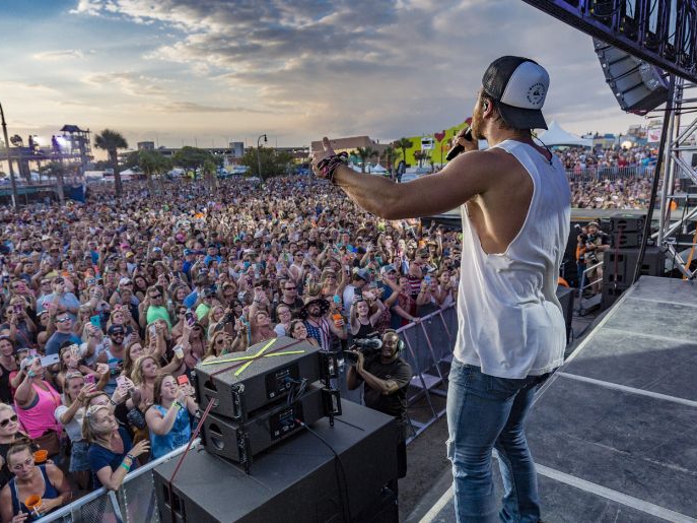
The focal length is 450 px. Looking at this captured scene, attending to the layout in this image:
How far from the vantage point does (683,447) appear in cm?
282

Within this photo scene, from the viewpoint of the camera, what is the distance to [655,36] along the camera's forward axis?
222 inches

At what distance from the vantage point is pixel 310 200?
25.2m

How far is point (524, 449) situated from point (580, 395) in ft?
5.93

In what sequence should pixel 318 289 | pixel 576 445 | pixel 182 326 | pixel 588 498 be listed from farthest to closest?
pixel 318 289 > pixel 182 326 > pixel 576 445 > pixel 588 498

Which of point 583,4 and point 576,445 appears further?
point 583,4

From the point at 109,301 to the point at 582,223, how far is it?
45.6 feet

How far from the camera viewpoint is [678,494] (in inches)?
94.8

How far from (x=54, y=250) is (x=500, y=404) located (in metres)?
12.5

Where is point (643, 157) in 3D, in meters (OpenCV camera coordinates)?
(19.75, -6.98, 32.32)

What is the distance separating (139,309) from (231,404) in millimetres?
6212

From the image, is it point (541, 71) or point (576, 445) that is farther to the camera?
point (576, 445)

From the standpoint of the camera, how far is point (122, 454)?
3327mm

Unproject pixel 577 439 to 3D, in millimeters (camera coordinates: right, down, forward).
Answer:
(1389, 1086, 2895)

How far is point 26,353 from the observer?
4787mm

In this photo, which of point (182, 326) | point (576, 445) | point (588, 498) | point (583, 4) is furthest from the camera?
point (182, 326)

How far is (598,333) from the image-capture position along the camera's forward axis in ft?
15.9

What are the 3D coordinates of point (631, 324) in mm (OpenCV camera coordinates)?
(3004, 673, 5115)

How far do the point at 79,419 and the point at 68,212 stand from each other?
73.5 feet

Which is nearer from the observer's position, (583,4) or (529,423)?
(529,423)

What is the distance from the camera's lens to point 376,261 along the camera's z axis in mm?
10251

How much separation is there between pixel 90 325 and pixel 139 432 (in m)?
2.28

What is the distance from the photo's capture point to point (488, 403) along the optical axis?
1.63 m
